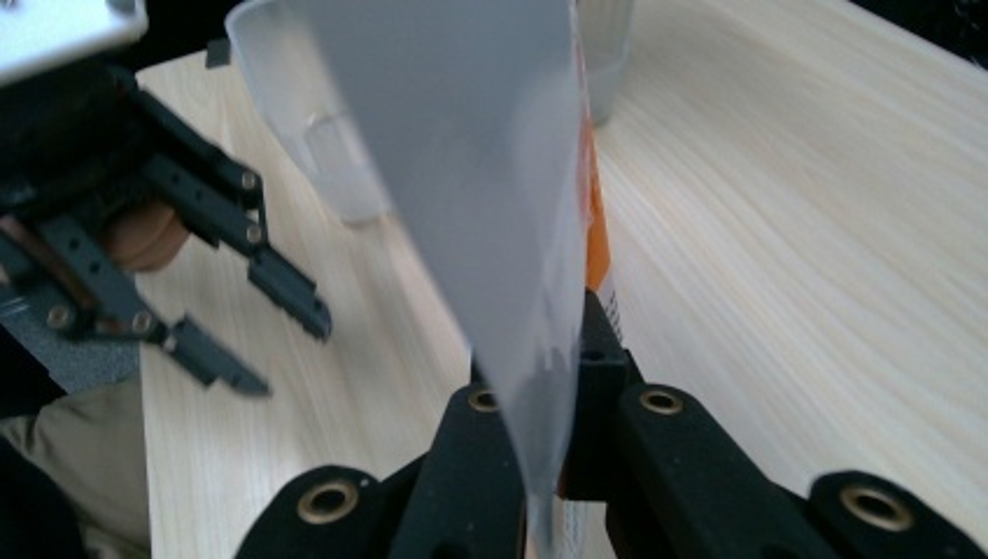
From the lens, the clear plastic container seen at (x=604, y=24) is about 34.8cm away.
